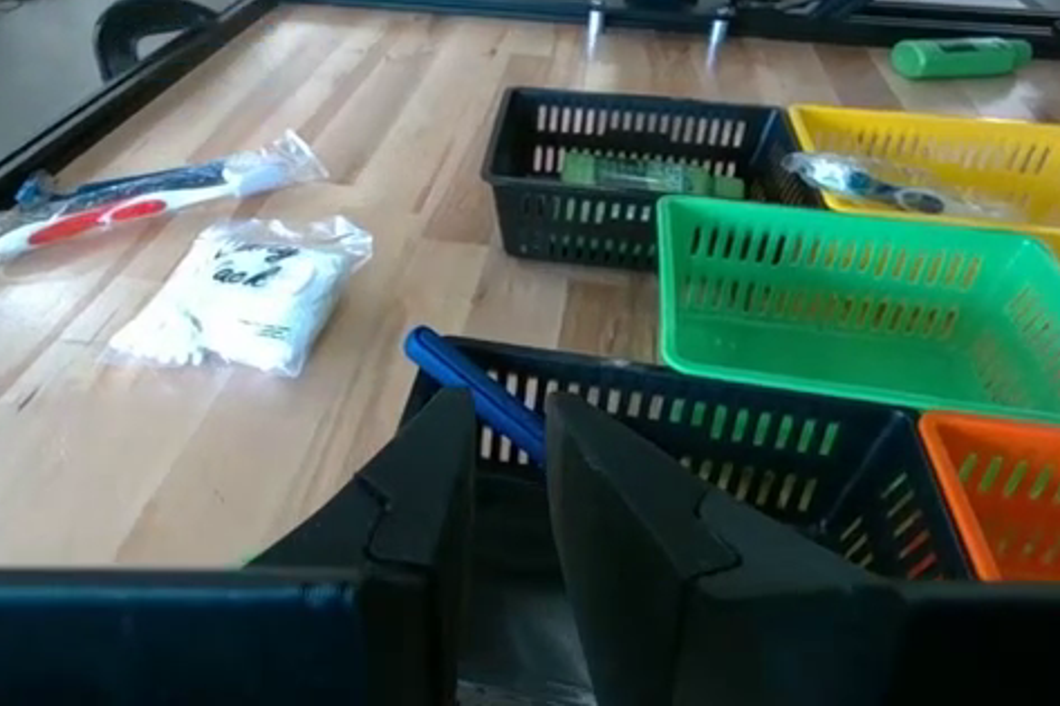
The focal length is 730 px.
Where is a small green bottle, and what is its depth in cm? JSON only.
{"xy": [973, 57], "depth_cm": 54.9}
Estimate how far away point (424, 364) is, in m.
0.23
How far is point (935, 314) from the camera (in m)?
0.31
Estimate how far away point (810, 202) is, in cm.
32.7
